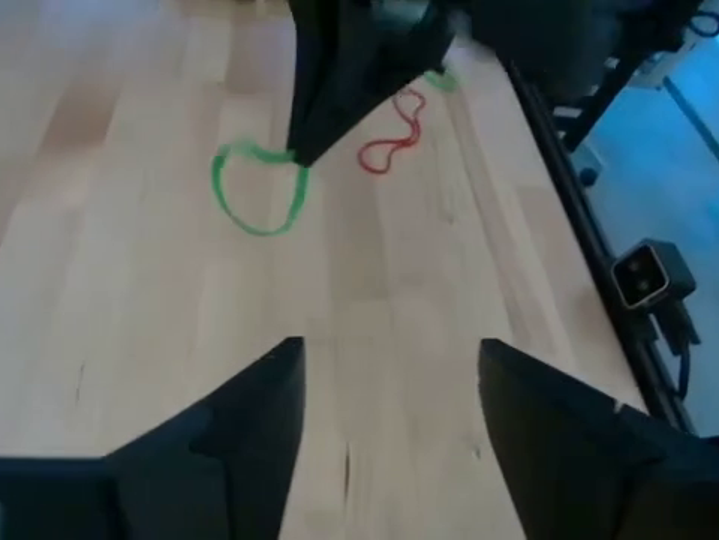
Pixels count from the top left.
direct distance the surface at <270, 473>–the surface at <673, 126>: 256 cm
distance the surface at <674, 44> to the surface at <170, 399>: 80 cm
farther from viewpoint the surface at <674, 44> vs the surface at <715, 234>: the surface at <715, 234>
the surface at <354, 519> distance to camera: 28 cm
